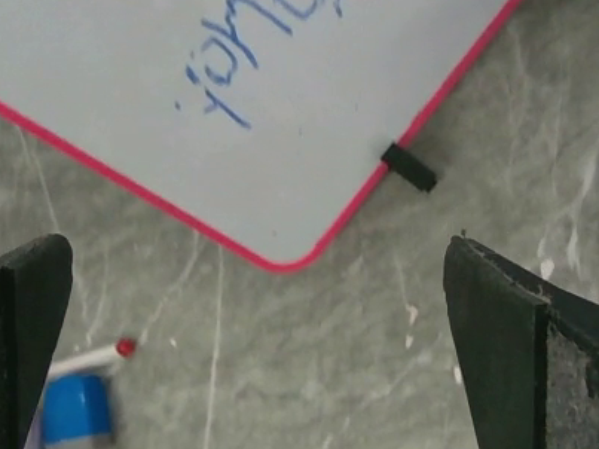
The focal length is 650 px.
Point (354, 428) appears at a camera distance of 38.5 cm.
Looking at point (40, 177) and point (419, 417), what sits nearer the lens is point (419, 417).
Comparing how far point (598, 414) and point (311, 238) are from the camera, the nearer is point (598, 414).
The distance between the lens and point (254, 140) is 34.2 cm.
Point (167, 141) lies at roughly 32.9 cm from the camera.
